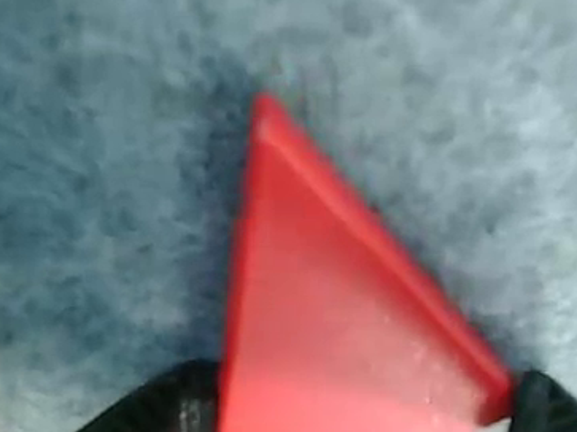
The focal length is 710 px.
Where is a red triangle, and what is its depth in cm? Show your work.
Pixel: (356, 375)
Edges: (228, 330), (498, 362)
Span in the image = √((498 - 228)² + (362 - 330)²) = 272 px
True span ≈ 4.1 cm
Depth = focal length · true span / span in the image = 710 · 4.1 / 272 = 10.7 cm
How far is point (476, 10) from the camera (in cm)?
8.0
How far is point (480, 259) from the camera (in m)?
0.10
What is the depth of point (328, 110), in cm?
8.7
